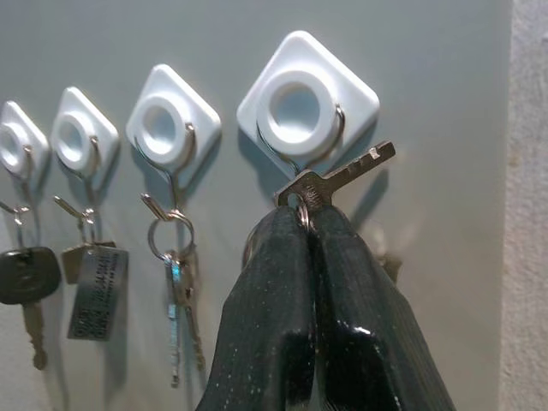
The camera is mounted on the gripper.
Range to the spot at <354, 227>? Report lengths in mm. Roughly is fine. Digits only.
125

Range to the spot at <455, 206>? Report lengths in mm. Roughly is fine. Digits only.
111

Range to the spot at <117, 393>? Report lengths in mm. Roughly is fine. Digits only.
224

